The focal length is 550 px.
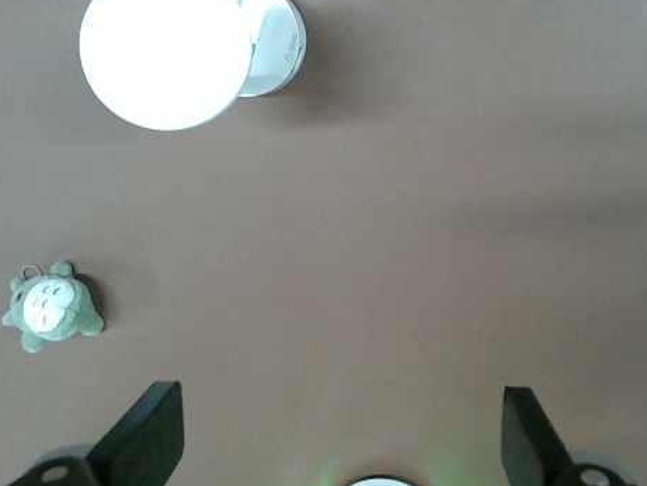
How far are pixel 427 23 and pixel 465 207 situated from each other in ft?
0.67

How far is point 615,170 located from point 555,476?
1.800 ft

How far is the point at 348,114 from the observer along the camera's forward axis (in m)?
0.59

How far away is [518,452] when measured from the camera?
133 millimetres

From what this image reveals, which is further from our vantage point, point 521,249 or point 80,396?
point 80,396

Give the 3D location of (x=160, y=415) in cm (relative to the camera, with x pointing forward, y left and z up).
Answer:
(14.4, 4.1, -4.3)

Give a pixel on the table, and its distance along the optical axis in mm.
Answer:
(341,431), 728 mm

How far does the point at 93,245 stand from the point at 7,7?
279mm

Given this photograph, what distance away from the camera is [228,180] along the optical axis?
64.0 centimetres

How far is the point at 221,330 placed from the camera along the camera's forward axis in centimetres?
70.5

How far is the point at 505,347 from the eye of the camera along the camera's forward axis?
0.66 meters

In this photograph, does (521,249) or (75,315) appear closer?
(521,249)

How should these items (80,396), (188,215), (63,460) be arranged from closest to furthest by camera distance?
(63,460) → (188,215) → (80,396)

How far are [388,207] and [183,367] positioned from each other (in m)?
0.34

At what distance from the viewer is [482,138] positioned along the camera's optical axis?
579 millimetres

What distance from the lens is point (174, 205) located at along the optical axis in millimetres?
660

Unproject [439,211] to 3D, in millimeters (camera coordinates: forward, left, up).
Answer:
(613, -134, 36)

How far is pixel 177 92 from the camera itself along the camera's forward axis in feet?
1.25
